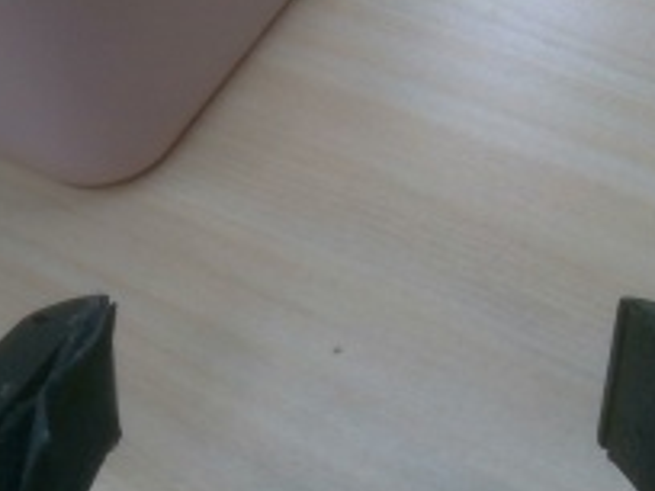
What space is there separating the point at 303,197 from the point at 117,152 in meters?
0.044

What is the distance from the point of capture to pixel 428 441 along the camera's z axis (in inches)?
5.33

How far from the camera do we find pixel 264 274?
15.6 cm

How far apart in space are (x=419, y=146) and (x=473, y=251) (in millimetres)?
34

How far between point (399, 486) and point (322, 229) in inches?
2.42

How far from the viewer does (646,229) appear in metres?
0.167

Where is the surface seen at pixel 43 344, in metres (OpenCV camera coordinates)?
(-0.033, 0.011, 0.078)

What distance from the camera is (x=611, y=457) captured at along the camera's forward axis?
0.322 ft

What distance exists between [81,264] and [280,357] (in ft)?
0.167

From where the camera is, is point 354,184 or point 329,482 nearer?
point 329,482

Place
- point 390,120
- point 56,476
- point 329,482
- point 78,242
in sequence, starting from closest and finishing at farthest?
1. point 56,476
2. point 329,482
3. point 78,242
4. point 390,120

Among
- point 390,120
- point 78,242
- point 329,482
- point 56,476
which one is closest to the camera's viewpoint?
point 56,476

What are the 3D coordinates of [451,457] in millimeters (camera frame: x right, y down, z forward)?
(24, 41, 134)

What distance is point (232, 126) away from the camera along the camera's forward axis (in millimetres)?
181

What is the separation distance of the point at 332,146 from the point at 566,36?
8.0 cm

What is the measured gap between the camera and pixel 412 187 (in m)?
0.172

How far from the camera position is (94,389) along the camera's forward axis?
8.4 centimetres

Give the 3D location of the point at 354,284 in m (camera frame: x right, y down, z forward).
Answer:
(0.006, 0.009, 0.155)

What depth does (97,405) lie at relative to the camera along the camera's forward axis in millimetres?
85

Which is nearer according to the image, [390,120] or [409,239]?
[409,239]

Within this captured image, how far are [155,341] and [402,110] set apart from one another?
8.9 centimetres

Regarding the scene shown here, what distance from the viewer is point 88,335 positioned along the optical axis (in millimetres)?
83
